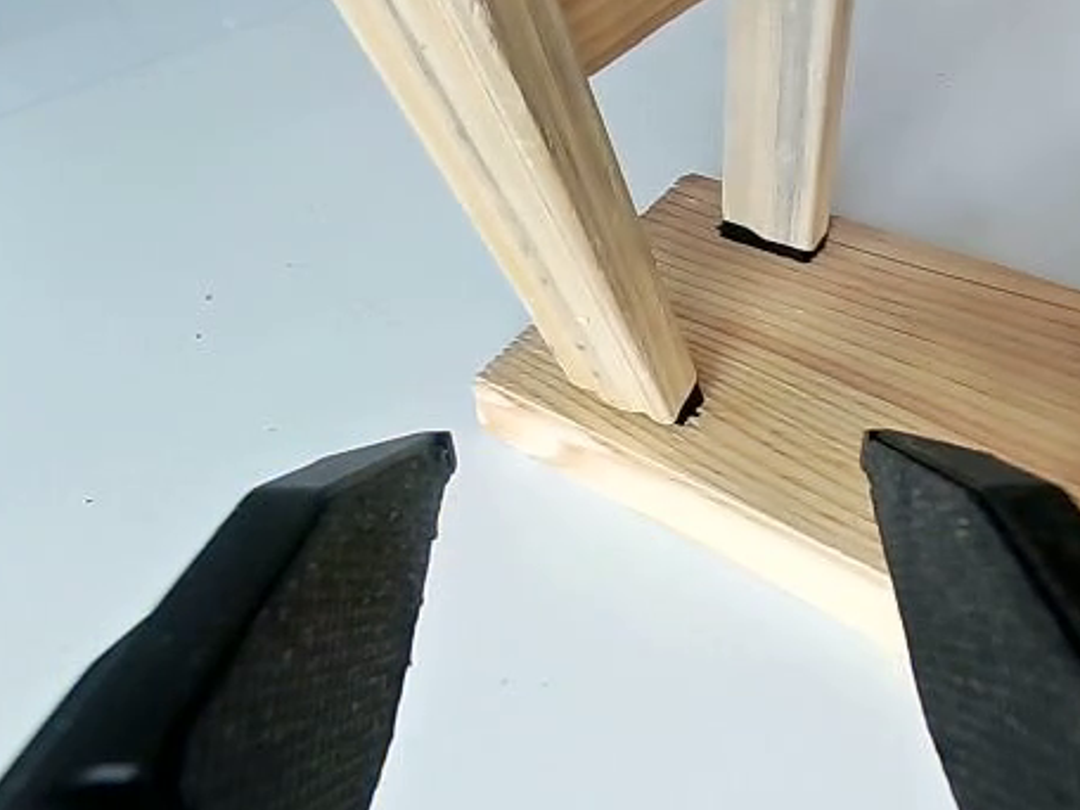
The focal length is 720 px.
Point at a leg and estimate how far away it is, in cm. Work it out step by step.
Location: (789, 5)
Endpoints: (731, 18), (849, 20)
Apparent span = √((849 − 731)² + (20 − 18)²) = 118 px
Real span ≈ 3.4 cm
Distance = focal length × real span ÷ apparent span = 720 × 3.4 ÷ 118 = 20.7 cm
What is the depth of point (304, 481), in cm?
7.6
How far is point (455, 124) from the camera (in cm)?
13.5
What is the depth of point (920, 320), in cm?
23.4
